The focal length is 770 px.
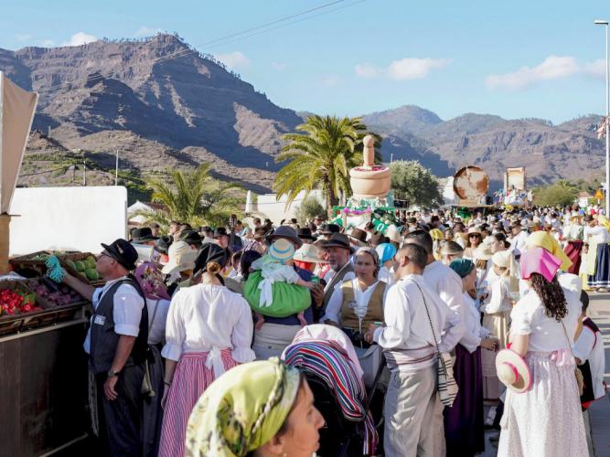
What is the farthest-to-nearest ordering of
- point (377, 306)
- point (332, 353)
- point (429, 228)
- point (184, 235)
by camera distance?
1. point (429, 228)
2. point (184, 235)
3. point (377, 306)
4. point (332, 353)

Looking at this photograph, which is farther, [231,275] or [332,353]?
[231,275]

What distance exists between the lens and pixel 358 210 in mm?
20475

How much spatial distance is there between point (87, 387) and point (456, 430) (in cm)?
327

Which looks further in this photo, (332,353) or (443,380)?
(443,380)

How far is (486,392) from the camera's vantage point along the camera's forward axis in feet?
26.0

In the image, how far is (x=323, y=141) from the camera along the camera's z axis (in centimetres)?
3032

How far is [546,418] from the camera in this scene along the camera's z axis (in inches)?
211

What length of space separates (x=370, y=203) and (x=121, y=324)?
15884mm

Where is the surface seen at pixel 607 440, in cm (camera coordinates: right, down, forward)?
(293, 205, 751)

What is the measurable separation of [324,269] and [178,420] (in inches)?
137

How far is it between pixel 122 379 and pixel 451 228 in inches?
519

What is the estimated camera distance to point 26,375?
5862 millimetres

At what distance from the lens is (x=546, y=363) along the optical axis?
537 centimetres

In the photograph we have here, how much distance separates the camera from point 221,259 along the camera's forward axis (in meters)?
6.00

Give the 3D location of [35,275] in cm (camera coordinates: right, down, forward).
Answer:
(-246, 43, 706)

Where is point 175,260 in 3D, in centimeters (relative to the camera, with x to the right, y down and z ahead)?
(-141, 35, 843)

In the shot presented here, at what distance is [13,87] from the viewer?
293 inches

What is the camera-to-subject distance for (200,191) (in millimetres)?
23347

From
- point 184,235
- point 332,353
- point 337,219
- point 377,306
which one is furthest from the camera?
point 337,219

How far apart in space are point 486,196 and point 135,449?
135 feet

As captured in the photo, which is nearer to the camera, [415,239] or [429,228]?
[415,239]

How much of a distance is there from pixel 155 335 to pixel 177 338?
0.55 m
